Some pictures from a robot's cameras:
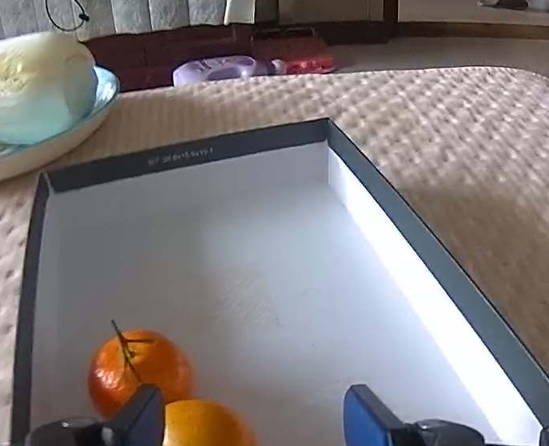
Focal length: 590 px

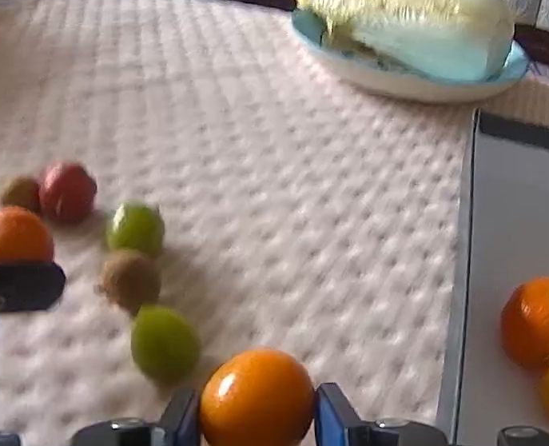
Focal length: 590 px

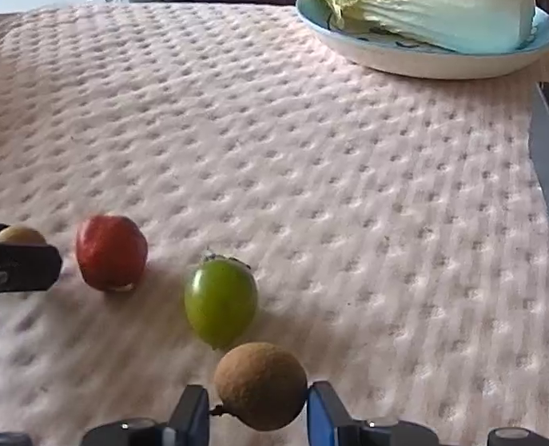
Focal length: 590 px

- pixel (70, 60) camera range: 457 millimeters
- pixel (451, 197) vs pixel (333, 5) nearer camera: Pixel (451, 197)
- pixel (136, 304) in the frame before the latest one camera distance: 246 millimeters
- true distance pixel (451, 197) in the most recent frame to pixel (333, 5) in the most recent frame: 234 millimeters
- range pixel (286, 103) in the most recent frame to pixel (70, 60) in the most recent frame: 202 millimeters
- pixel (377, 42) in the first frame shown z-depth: 2202 millimeters
